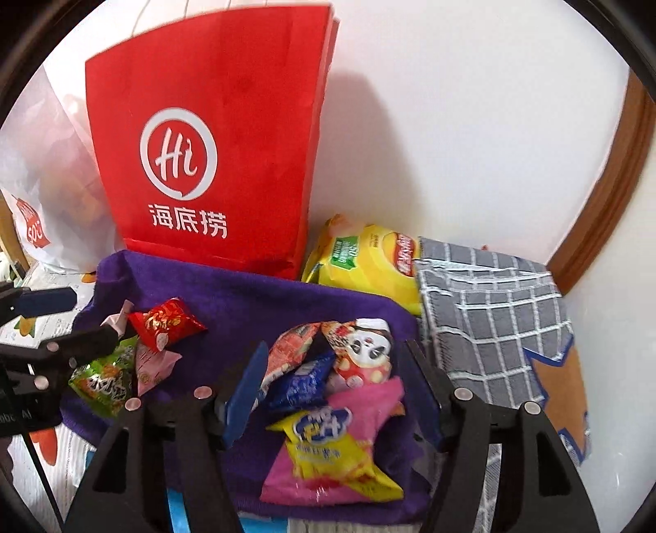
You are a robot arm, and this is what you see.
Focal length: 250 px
(1) The spot at pixel (516, 237) or the blue packet at (301, 383), farther from camera?
Solution: Depth comparison of the spot at pixel (516, 237) and the blue packet at (301, 383): the farther is the spot at pixel (516, 237).
(2) The grey checked cloth at (491, 311) or the pink wrapper at (369, 410), farther from camera?
Solution: Depth comparison of the grey checked cloth at (491, 311) and the pink wrapper at (369, 410): the farther is the grey checked cloth.
(3) The yellow crisp bag at (364, 262) or the yellow packet at (328, 451), farther from camera?
Solution: Depth comparison of the yellow crisp bag at (364, 262) and the yellow packet at (328, 451): the farther is the yellow crisp bag.
